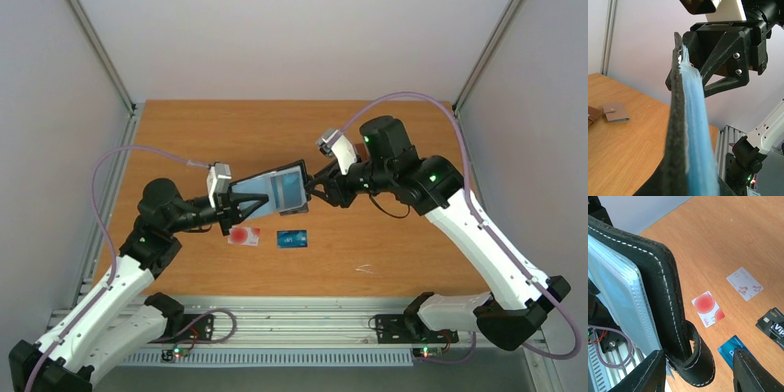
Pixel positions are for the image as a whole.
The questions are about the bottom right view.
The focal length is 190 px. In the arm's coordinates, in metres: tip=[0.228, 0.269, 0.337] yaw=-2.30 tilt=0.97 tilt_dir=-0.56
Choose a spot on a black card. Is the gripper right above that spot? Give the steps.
Black card: pixel (779, 329)
Spot straight below the gripper: (700, 360)
Gap right in the picture ≈ 0.096 m
Gap up in the picture ≈ 0.106 m
Picture right, in the arm's axes = (cos(yaw), sin(yaw)) = (cos(-2.30), sin(-2.30)) = (-0.666, -0.746)
Picture up, in the arm's axes = (-sin(yaw), cos(yaw)) = (0.746, -0.666)
Move = gap right · picture right + gap up · picture up = 0.096 · (-0.666, -0.746) + 0.106 · (0.746, -0.666) = (0.015, -0.142) m
New position = tip + move = (0.228, 0.269) + (0.015, -0.142) = (0.243, 0.127) m
Distance to move = √(0.015² + (-0.142)²) = 0.143 m
Lined up (within 0.02 m)? 0.143 ≥ 0.02, so no
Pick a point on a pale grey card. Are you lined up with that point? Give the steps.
Pale grey card: pixel (744, 284)
Spot straight below the gripper: (700, 360)
Gap right in the picture ≈ 0.035 m
Gap up in the picture ≈ 0.227 m
Picture right, in the arm's axes = (cos(yaw), sin(yaw)) = (cos(-2.30), sin(-2.30)) = (-0.666, -0.746)
Picture up, in the arm's axes = (-sin(yaw), cos(yaw)) = (0.746, -0.666)
Move = gap right · picture right + gap up · picture up = 0.035 · (-0.666, -0.746) + 0.227 · (0.746, -0.666) = (0.146, -0.177) m
New position = tip + move = (0.228, 0.269) + (0.146, -0.177) = (0.374, 0.092) m
Distance to move = √(0.146² + (-0.177)²) = 0.229 m
Lined up (within 0.02 m)? 0.229 ≥ 0.02, so no
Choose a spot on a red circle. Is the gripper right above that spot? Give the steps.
Red circle: pixel (708, 309)
Spot straight below the gripper: (700, 360)
Gap right in the picture ≈ -0.061 m (measured in the arm's xy plane; from this camera angle, the point appears right of the landing spot)
Gap up in the picture ≈ 0.170 m
Picture right, in the arm's axes = (cos(yaw), sin(yaw)) = (cos(-2.30), sin(-2.30)) = (-0.666, -0.746)
Picture up, in the arm's axes = (-sin(yaw), cos(yaw)) = (0.746, -0.666)
Move = gap right · picture right + gap up · picture up = -0.061 · (-0.666, -0.746) + 0.170 · (0.746, -0.666) = (0.167, -0.068) m
New position = tip + move = (0.228, 0.269) + (0.167, -0.068) = (0.395, 0.201) m
Distance to move = √(0.167² + (-0.068)²) = 0.180 m
Lined up (within 0.02 m)? 0.180 ≥ 0.02, so no
